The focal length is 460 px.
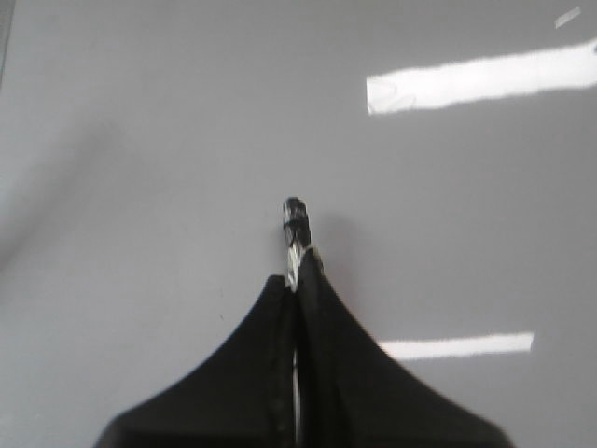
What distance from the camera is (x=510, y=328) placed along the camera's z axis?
358mm

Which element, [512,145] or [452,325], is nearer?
[452,325]

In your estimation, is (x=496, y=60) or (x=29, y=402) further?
(x=496, y=60)

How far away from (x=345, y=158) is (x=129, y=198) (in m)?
0.202

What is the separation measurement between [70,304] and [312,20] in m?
0.355

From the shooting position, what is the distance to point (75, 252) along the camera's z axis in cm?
40.6

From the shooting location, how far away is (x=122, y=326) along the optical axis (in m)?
0.380

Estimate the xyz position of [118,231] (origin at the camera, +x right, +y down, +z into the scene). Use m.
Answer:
(-0.162, 0.025, 0.410)

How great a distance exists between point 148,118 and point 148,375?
238 mm

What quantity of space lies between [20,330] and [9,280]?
0.153 feet

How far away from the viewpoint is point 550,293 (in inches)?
14.39

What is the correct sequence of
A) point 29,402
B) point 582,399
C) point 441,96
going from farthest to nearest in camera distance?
point 441,96, point 29,402, point 582,399

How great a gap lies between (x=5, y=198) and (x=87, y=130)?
0.097 m

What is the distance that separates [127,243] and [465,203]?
0.976ft

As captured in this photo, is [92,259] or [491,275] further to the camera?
[92,259]

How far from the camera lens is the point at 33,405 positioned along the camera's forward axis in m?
0.362

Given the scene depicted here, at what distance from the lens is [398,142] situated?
1.387 ft

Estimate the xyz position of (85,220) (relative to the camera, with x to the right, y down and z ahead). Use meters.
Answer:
(-0.193, 0.016, 0.416)

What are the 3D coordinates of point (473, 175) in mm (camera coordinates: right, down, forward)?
(154, -24, 406)

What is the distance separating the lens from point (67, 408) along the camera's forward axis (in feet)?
1.180

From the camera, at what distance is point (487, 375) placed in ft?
1.139

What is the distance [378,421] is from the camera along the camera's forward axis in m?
0.060

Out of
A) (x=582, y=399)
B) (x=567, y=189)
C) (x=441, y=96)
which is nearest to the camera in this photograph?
(x=582, y=399)
